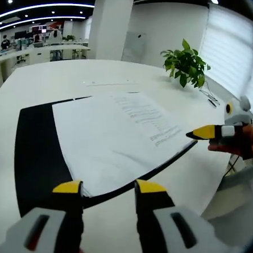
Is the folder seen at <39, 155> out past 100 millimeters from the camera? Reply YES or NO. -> YES
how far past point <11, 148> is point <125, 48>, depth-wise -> 2982 millimeters
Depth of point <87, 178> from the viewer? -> 185 millimeters
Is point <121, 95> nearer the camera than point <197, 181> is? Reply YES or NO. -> NO
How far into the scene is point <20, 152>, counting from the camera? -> 174 millimeters
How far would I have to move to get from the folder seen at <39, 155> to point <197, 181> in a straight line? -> 360 millimeters
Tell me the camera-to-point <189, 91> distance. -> 860 millimeters
